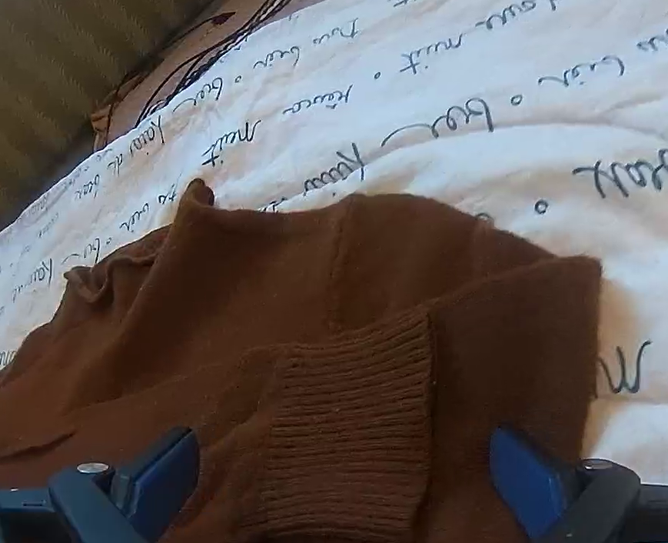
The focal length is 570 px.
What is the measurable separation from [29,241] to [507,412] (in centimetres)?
49.6

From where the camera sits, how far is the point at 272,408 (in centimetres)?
16.5

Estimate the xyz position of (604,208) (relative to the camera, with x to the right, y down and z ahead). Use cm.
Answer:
(8.3, -2.0, 16.4)

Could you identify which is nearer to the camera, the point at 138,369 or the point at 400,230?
the point at 400,230

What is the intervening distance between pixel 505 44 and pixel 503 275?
5.37 inches

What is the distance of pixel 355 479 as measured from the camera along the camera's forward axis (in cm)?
15.4

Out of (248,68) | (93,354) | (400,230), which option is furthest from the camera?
(248,68)

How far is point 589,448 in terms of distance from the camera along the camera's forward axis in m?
0.13

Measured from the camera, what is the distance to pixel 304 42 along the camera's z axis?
347 millimetres

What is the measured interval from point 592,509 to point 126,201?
38.3 centimetres

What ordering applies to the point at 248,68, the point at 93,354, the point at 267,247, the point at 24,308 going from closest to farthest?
the point at 267,247 < the point at 93,354 < the point at 248,68 < the point at 24,308

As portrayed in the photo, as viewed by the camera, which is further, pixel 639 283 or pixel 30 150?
pixel 30 150

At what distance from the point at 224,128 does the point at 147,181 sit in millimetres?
83

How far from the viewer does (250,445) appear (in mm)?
162

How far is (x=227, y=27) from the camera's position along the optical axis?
81.0 centimetres

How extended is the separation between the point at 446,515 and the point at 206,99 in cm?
31.6

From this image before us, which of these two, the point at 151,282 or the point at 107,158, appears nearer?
the point at 151,282

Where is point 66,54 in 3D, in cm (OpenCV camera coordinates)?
(-46.0, -37.8, 86.6)

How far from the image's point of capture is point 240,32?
2.348ft

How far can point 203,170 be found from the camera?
328 millimetres

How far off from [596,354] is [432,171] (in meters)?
0.11

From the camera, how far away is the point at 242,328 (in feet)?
0.78

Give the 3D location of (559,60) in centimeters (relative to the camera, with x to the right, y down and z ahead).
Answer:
(9.1, -8.7, 21.1)
